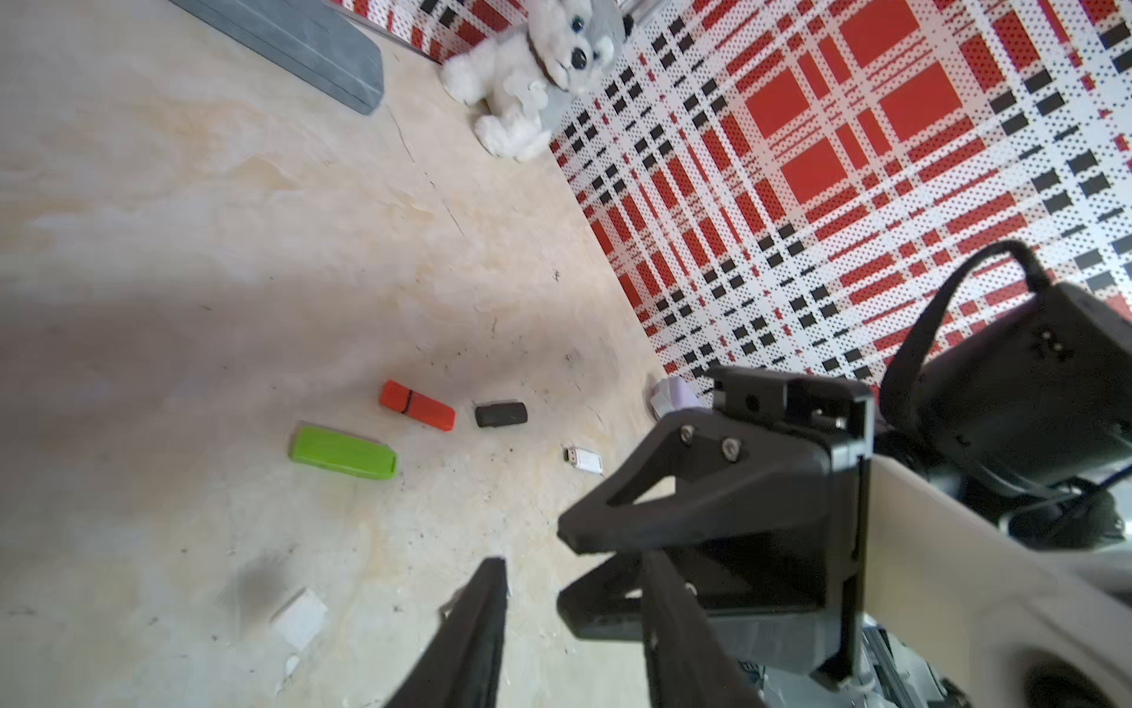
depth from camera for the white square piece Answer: 7.8 in
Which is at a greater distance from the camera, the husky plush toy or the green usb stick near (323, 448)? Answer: the husky plush toy
